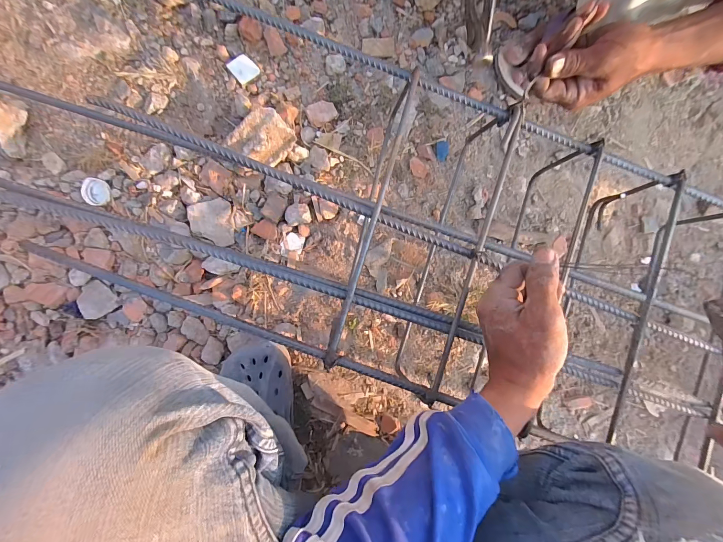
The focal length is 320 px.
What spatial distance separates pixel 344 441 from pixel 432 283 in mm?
294

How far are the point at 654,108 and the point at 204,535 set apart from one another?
0.819m

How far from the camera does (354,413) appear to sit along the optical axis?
1.709 ft

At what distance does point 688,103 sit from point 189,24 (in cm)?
83.1

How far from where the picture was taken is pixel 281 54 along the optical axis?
49.4 centimetres

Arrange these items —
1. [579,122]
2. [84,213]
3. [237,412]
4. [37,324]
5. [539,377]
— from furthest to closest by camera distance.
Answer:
[579,122], [37,324], [84,213], [539,377], [237,412]

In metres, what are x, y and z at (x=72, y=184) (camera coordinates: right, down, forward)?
(-0.424, -0.127, 0.476)

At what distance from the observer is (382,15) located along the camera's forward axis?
19.74 inches

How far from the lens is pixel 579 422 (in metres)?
0.581

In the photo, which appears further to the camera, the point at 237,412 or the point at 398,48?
the point at 398,48

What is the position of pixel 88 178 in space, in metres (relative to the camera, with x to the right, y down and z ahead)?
(-0.396, -0.134, 0.470)

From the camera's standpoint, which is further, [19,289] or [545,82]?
[19,289]

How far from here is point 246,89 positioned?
1.592 feet

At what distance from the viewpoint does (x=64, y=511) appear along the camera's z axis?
0.114m

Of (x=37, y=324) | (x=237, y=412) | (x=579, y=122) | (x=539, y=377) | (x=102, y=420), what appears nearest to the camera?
(x=102, y=420)

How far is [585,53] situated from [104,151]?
0.622 meters

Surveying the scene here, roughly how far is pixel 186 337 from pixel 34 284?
22.3 centimetres

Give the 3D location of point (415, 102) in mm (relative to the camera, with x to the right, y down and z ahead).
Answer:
(84, -263, 508)

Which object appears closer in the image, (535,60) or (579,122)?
(535,60)

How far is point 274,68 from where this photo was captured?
496 millimetres

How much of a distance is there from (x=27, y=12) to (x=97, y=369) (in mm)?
617

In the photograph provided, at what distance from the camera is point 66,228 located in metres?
0.474

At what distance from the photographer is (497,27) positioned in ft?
1.695
